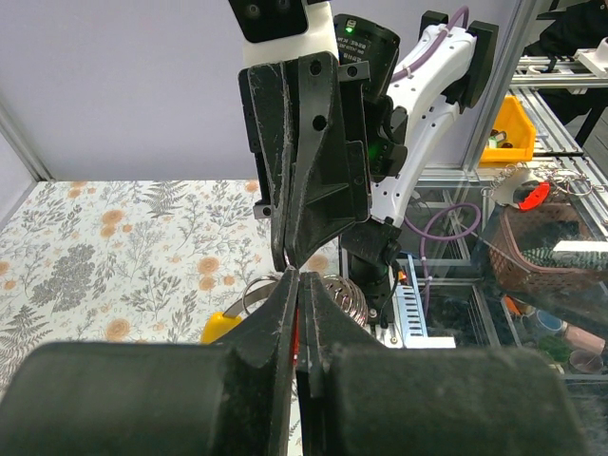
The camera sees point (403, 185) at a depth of 534mm.
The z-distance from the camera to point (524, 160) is 836mm.
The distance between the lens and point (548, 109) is 1021mm.
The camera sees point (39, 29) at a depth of 671mm.
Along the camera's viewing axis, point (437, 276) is 655mm out.
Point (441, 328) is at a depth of 587mm.
